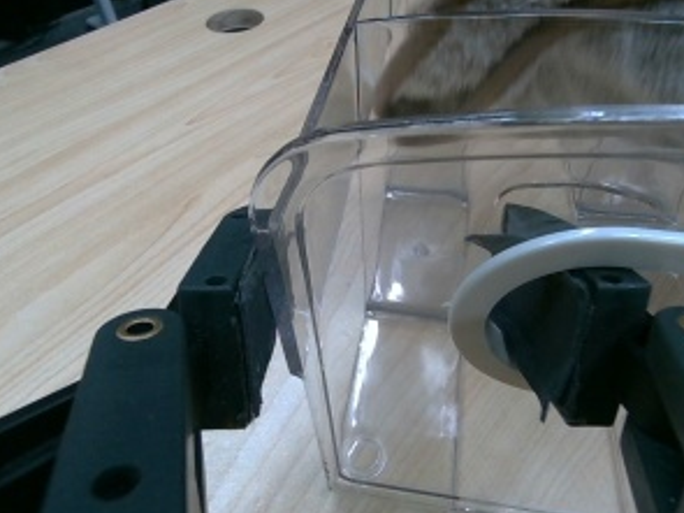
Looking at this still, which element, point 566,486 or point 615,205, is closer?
point 615,205

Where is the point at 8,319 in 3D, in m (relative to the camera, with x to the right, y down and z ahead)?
(-0.149, 0.028, 0.228)

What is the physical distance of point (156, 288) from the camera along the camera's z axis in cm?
23.6

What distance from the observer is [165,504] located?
0.050m

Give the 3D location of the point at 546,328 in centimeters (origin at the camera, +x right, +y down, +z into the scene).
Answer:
(3.6, 1.3, 8.7)

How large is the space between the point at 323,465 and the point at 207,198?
0.163 meters

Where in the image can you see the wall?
(372,152)

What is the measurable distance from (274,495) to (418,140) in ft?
0.458

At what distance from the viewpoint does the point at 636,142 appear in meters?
0.074

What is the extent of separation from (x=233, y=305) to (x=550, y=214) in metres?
0.053

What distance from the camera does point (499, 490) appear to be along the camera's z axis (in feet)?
0.551

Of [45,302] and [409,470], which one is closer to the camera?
[409,470]

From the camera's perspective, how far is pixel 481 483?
0.170 metres

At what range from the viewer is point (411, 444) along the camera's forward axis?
0.583 feet

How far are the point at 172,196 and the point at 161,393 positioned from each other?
0.765 feet

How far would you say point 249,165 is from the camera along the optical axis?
29.5 centimetres

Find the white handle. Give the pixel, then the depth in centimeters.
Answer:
(583, 249), 7.9 centimeters

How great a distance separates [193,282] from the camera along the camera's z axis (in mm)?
82

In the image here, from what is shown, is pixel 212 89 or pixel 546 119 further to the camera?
pixel 212 89
